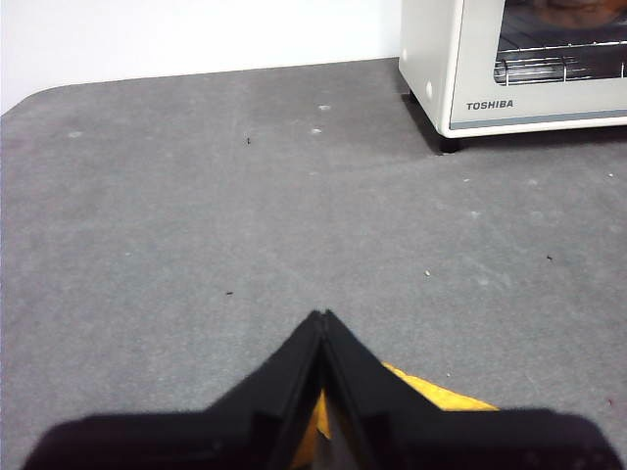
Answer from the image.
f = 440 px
1. Camera distance of the surface at x=380, y=232?
A) 34.3 cm
B) 8.3 cm
C) 69.7 cm
D) 16.9 cm
A
2. Which is more close to camera, the surface at x=544, y=396 or the surface at x=557, y=243?
A) the surface at x=544, y=396
B) the surface at x=557, y=243
A
3. Tell me the distance from the camera to the surface at x=239, y=349.
A) 26.0 cm
B) 12.2 cm
A
4. The surface at x=286, y=53 further away than the surface at x=64, y=133?
A) No
B) Yes
B
5. Is the separation between the surface at x=386, y=37 and the camera under 100 cm?
A) Yes
B) No
A
